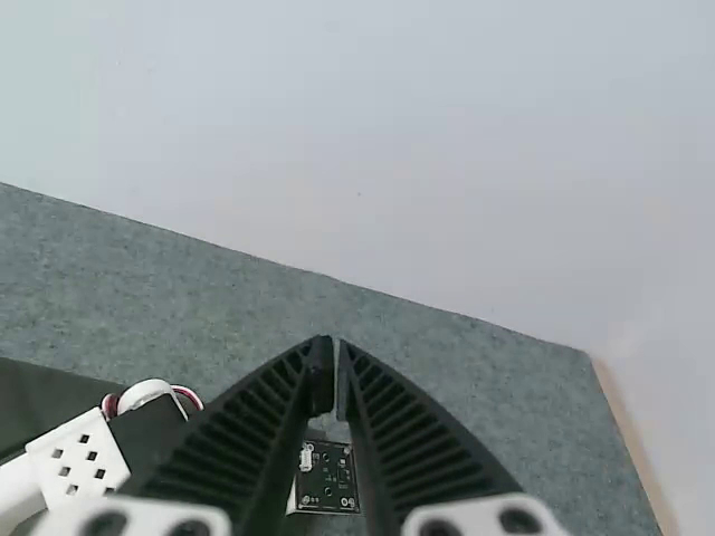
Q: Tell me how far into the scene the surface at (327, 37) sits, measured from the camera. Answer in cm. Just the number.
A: 44.9
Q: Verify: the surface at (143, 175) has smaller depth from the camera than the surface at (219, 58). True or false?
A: False.
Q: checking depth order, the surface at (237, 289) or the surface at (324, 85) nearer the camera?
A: surface at (324, 85)
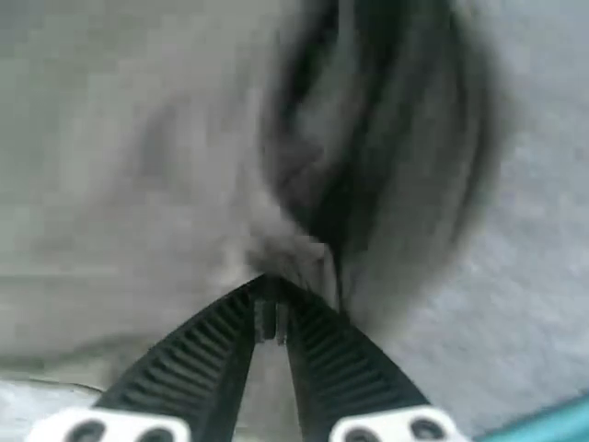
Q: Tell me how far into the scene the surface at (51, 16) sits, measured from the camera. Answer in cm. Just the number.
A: 11.0
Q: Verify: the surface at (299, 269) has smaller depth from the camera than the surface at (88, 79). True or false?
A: False.
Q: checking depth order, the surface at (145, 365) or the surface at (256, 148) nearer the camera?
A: surface at (145, 365)
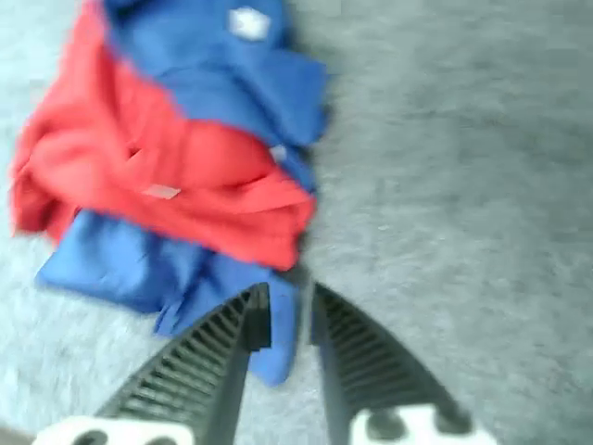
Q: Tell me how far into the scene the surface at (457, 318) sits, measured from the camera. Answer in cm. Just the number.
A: 25.7
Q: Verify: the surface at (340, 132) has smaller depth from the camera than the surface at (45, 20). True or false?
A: True.
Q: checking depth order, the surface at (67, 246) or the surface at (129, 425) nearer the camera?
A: surface at (129, 425)
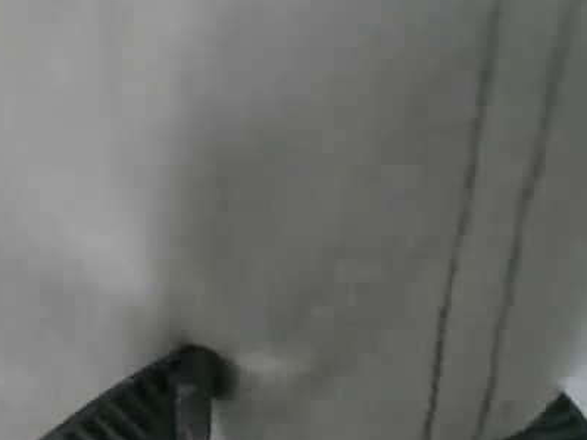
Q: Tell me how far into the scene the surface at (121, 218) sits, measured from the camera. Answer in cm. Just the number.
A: 12.5
